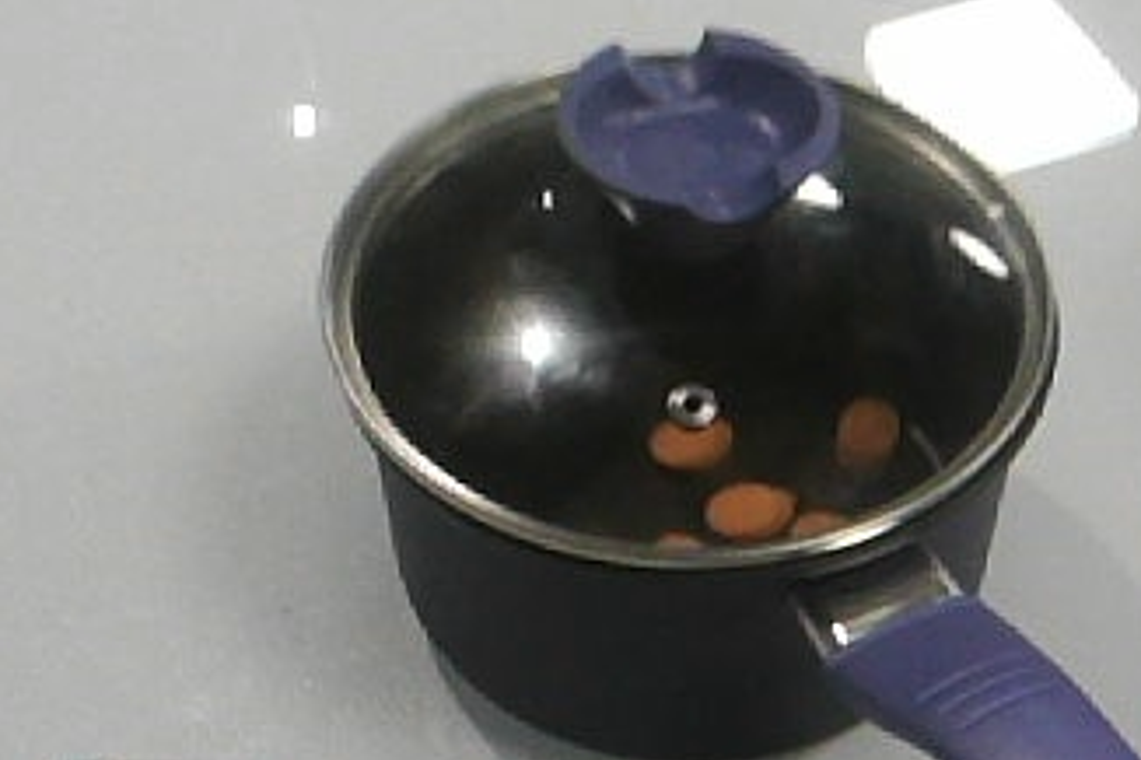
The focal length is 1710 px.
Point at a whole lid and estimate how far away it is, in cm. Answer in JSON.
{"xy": [698, 306], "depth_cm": 46.0}
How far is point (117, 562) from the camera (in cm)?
46.4
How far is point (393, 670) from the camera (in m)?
0.443
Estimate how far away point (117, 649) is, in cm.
44.5
